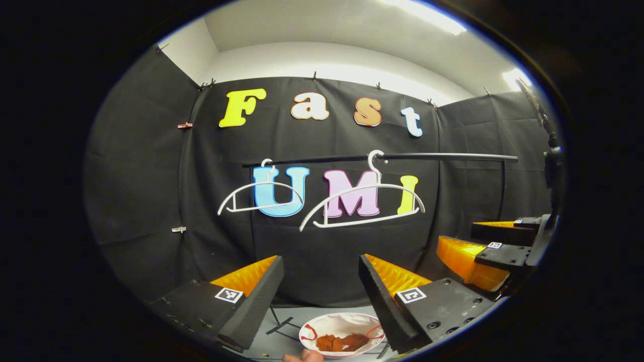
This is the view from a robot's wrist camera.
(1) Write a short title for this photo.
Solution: Robot grippers facing a "Fast UMI" backdrop
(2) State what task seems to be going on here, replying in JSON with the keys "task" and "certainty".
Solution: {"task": "handling the clothes hangers on the rail or the bowl below with grippers", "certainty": "low"}
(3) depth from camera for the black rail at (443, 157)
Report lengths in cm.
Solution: 30.1
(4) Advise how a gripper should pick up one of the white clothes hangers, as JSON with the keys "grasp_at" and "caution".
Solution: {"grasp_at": "one of the thin frame bars", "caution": "lift it so the hook clears the rail before pulling it away"}
